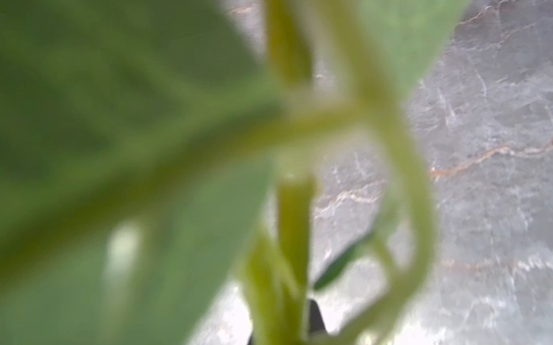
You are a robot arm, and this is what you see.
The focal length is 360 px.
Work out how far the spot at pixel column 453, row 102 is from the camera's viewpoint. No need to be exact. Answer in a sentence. The spot at pixel column 453, row 102 has a depth from the camera of 6 in.
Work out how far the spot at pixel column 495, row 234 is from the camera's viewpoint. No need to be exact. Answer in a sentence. The spot at pixel column 495, row 234 has a depth from the camera of 6 in.
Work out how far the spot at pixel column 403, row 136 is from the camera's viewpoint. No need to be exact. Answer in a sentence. The spot at pixel column 403, row 136 has a depth from the camera of 7 in.
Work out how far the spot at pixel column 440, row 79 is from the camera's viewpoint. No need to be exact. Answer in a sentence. The spot at pixel column 440, row 79 has a depth from the camera of 6 in.
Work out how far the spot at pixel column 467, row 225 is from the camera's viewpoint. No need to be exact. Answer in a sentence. The spot at pixel column 467, row 225 has a depth from the camera of 6 in.
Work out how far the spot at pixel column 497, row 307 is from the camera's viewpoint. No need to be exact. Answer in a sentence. The spot at pixel column 497, row 307 has a depth from the camera of 7 in.
